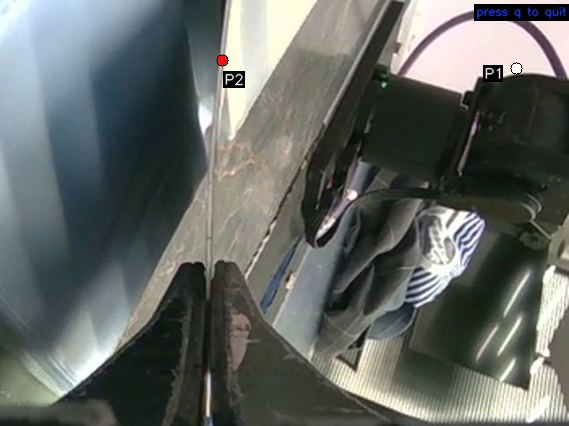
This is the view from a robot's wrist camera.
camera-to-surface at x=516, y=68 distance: 76.4 cm.
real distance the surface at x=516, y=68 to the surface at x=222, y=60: 68.4 cm.
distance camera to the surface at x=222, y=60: 14.2 cm.
